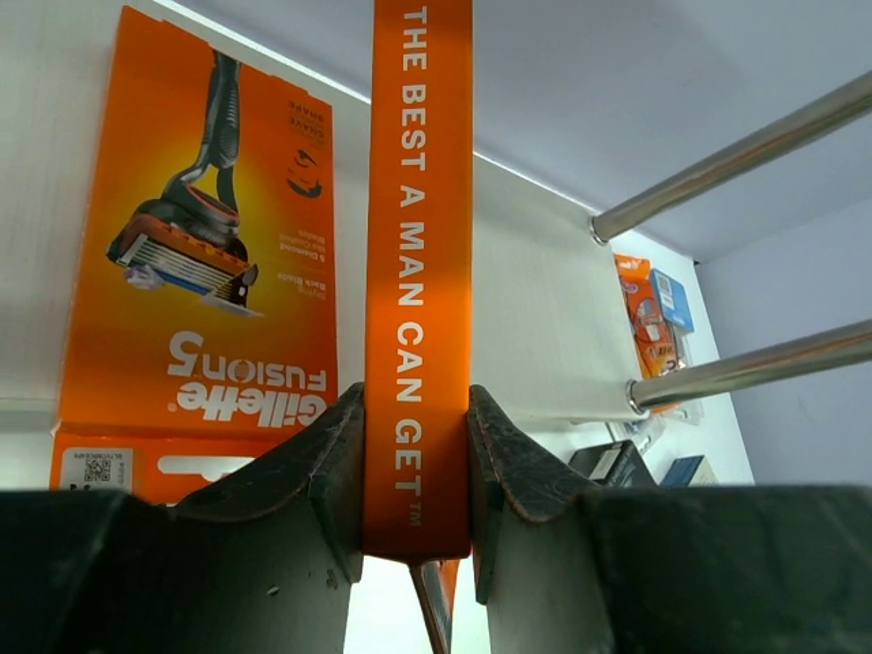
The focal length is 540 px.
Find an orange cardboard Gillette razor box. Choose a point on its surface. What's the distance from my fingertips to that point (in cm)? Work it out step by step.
Where the fingertips would meet: pixel (418, 393), depth ~ 14.9 cm
Orange cardboard Gillette razor box: pixel (200, 344), depth ~ 19.5 cm
Ahead = object depth - fingertip depth = 19.5 - 14.9 = 4.6 cm
Right of the fingertips ~ -8.2 cm
Down from the fingertips ~ -1.3 cm
Distance = sqrt(ahead**2 + right**2 + down**2) = sqrt(4.6**2 + (-8.2)**2 + (-1.3)**2) = 9.5 cm
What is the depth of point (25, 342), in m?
0.178
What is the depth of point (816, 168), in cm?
61.7
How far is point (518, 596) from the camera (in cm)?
6.1
